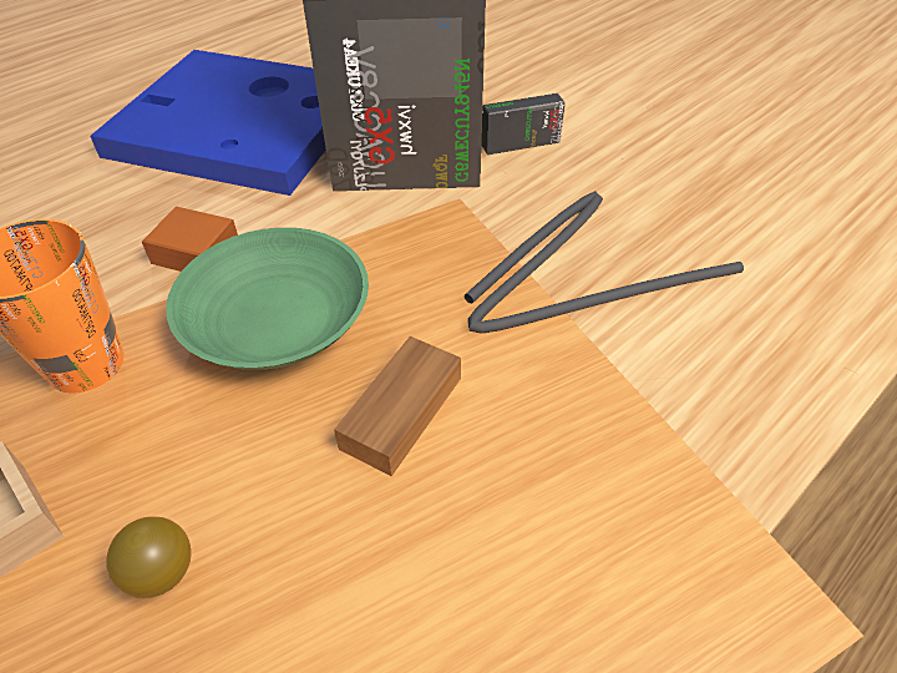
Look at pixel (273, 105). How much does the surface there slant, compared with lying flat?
0°.
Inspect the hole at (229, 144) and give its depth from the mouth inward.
4 millimeters.
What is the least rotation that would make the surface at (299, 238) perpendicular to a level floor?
33°.
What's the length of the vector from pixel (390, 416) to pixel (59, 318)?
149 millimeters.
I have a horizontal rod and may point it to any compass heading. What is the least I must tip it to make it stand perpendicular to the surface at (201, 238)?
90°.
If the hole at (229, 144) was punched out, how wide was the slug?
12 millimeters.
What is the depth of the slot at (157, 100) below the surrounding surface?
7 millimeters.
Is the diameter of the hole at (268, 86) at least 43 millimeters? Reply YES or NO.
NO.
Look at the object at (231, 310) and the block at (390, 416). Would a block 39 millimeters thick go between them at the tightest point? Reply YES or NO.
NO.
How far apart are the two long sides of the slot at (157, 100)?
11 millimeters.
